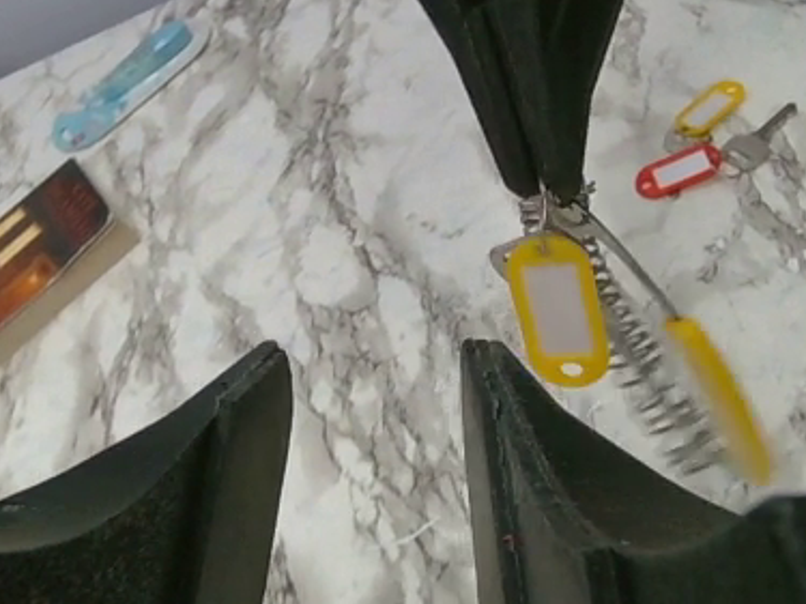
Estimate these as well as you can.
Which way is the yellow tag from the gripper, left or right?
From what I can see, right.

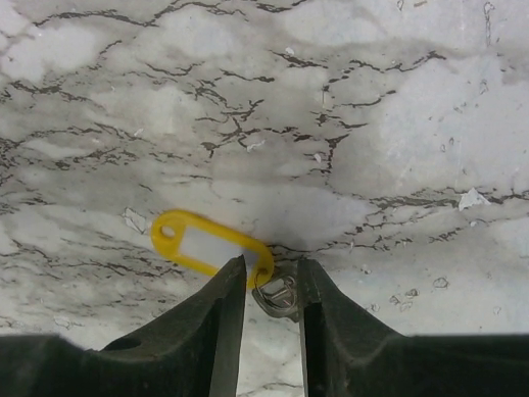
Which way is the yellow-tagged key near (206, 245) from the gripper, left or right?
From what I can see, left.

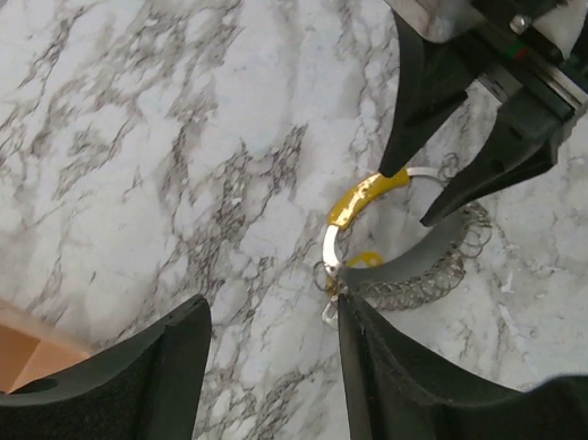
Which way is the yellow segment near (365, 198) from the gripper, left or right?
From what I can see, right.

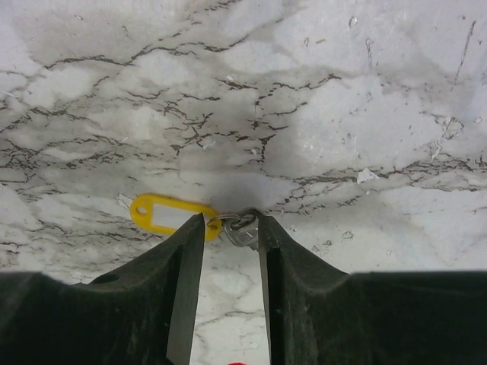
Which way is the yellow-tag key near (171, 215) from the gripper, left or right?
From what I can see, left.

